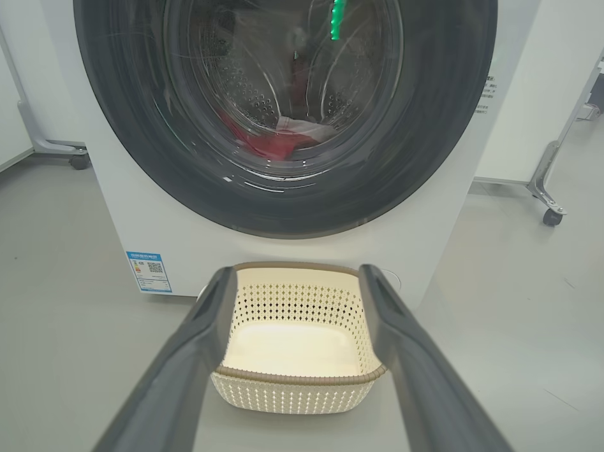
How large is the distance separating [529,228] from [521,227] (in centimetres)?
2.4

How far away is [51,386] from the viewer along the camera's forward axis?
48.1 cm

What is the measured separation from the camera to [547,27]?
2.793 ft

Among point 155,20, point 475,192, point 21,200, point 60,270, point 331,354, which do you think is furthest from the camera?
point 475,192

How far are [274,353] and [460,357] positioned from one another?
354 mm

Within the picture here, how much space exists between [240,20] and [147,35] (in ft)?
0.411

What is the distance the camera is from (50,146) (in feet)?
3.738

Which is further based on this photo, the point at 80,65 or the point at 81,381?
the point at 81,381

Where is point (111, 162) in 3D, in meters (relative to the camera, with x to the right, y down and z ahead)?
(-0.297, -0.099, 0.479)

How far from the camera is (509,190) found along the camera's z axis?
123.0 centimetres

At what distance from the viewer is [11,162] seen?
41.02 inches

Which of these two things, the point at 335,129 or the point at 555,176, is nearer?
the point at 335,129

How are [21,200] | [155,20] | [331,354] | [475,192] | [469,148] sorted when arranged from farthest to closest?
1. [475,192]
2. [21,200]
3. [331,354]
4. [469,148]
5. [155,20]

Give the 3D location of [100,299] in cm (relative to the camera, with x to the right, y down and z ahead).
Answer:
(-43.2, 15.8, 64.5)

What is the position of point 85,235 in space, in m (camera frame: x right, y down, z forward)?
(-0.581, 0.026, 0.813)

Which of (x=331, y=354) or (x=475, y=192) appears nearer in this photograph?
(x=331, y=354)

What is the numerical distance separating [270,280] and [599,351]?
2.293ft

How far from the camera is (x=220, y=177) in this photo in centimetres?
45.9

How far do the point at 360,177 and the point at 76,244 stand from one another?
754mm

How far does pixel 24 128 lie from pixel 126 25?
107.5 centimetres

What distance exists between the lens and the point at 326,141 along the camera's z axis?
0.509 m

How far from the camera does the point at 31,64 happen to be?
0.990m

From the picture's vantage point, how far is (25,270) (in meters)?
0.690
